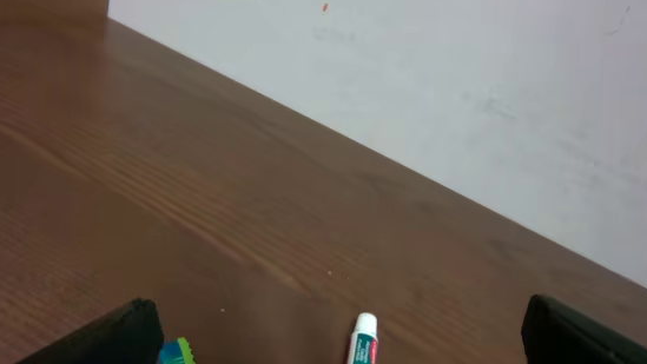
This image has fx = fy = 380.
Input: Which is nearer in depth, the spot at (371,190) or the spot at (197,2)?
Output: the spot at (371,190)
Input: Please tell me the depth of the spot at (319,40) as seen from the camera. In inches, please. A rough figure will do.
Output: 23 in
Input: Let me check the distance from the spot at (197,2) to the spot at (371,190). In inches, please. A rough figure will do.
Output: 16 in
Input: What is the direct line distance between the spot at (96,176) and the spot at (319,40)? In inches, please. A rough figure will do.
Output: 15 in
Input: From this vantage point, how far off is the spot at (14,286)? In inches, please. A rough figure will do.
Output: 10 in
